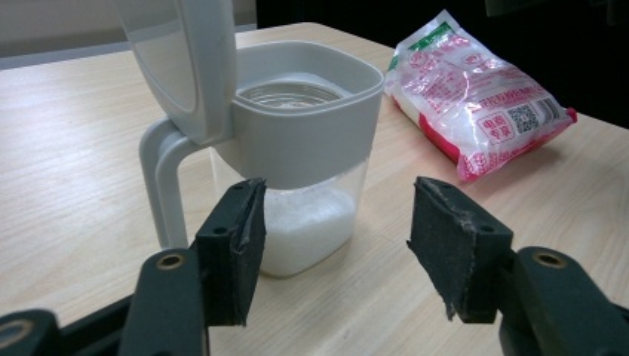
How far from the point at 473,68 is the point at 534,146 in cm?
9.0

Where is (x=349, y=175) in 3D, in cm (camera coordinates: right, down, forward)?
(1.7, -0.1, 15.5)

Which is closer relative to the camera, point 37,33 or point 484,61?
point 484,61

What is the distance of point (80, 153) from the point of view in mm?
260

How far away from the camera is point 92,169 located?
0.245m

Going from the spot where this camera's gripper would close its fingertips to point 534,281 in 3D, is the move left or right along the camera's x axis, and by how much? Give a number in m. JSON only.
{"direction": "right", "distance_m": 0.031}

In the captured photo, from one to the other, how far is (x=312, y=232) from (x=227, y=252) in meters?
0.099

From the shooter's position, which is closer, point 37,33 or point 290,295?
point 290,295

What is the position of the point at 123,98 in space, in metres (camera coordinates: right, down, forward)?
(-0.201, -0.084, 0.337)

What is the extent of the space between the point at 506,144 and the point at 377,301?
6.65 inches

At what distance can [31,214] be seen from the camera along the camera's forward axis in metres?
0.207

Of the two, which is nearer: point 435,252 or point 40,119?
point 435,252

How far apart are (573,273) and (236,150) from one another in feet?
0.372

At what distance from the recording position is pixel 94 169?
0.245m

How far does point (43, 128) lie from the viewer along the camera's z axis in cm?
28.5

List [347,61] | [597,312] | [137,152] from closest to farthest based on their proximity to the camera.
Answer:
[597,312] < [347,61] < [137,152]

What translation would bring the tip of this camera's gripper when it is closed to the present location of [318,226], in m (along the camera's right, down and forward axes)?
(-0.008, 0.018, 0.055)

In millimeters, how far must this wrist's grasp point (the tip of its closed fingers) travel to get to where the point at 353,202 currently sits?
69

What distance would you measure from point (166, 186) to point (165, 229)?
24 millimetres

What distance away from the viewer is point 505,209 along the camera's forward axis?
238mm

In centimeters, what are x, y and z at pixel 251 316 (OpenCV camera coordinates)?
(-3.2, 7.0, 16.3)

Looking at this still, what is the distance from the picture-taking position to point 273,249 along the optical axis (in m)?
0.166

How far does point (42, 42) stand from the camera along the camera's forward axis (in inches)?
54.08

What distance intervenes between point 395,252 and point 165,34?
16.8cm

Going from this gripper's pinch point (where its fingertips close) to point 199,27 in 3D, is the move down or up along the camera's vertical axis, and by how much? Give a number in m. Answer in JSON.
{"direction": "up", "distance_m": 0.043}

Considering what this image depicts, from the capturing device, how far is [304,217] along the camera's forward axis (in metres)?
0.160

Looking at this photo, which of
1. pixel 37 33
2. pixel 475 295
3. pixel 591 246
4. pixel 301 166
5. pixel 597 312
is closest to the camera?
pixel 597 312
